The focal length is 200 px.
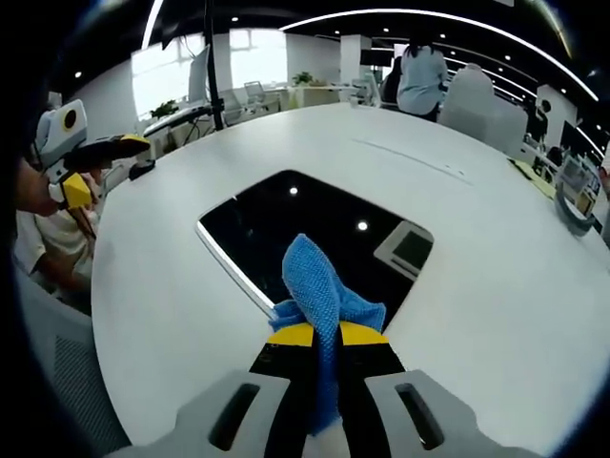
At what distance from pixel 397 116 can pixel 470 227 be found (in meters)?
0.722

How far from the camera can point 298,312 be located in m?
0.122

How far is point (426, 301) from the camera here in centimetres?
14.1

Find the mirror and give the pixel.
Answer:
[305, 229]

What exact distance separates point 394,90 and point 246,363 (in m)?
2.442

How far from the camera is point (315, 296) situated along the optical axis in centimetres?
10.7

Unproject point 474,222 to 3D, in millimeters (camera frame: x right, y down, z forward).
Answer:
(212, -14, 209)

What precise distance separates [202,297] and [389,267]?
163 millimetres

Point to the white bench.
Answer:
(496, 286)

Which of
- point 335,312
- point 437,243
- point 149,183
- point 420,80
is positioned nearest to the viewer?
point 335,312

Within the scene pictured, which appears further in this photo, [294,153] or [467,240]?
[294,153]

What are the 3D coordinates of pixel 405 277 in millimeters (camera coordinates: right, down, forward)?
(74, 37, 153)

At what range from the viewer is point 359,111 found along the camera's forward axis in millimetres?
741

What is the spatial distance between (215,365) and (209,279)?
0.080m

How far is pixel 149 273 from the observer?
0.162 meters

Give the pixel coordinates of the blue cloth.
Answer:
(319,281)

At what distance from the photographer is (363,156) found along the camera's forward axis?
0.347 meters

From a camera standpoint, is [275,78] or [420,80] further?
[275,78]

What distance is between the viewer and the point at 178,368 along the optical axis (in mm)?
99

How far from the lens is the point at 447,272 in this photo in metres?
0.159
